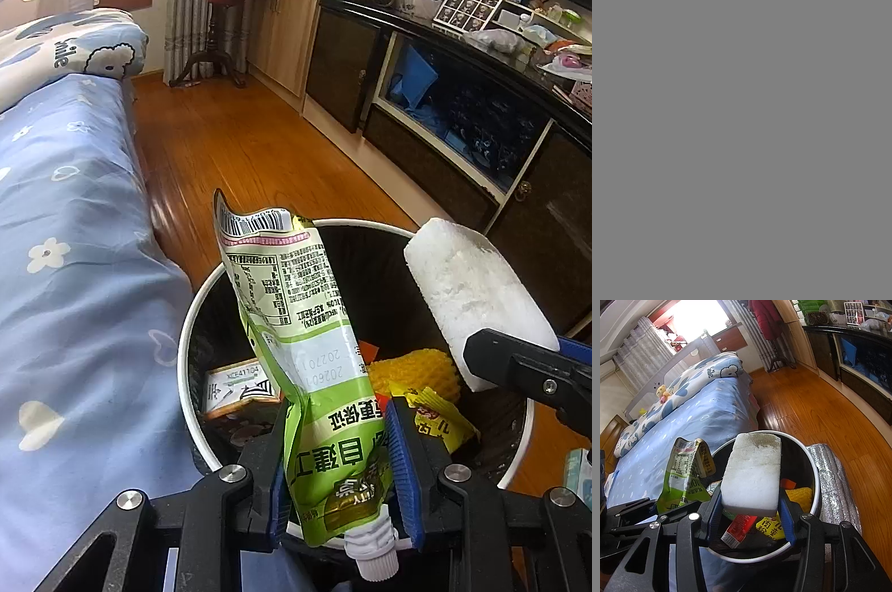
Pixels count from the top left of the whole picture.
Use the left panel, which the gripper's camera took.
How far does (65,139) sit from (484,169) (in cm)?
93.1

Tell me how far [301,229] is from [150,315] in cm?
14.1

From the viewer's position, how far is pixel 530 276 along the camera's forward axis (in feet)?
2.689

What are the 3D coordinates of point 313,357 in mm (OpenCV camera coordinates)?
(6, 20, 119)

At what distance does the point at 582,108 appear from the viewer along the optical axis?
1.858ft

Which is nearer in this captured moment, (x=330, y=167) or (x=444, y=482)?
(x=444, y=482)

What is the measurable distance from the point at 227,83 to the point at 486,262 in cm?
186.1

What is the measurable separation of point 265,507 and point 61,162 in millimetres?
423

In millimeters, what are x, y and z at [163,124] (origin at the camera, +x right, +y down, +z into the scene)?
(-557, -697, 1295)

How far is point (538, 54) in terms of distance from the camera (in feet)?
2.403

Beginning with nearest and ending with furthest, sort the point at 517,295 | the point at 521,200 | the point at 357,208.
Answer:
the point at 517,295 < the point at 521,200 < the point at 357,208

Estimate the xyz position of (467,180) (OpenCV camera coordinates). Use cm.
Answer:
(45.0, -32.2, 86.9)

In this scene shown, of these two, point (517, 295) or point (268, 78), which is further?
point (268, 78)

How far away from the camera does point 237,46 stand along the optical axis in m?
1.533

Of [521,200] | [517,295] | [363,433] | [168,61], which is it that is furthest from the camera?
[168,61]

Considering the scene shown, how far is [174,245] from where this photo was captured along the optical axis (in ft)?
2.939

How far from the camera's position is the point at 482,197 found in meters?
0.852

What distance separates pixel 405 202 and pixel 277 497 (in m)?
1.133

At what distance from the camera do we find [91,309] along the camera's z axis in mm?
212

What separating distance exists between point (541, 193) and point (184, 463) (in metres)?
0.900

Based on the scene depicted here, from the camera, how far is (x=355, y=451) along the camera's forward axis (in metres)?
0.107

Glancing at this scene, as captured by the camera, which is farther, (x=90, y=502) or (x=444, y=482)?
(x=90, y=502)

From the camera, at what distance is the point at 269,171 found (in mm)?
1150
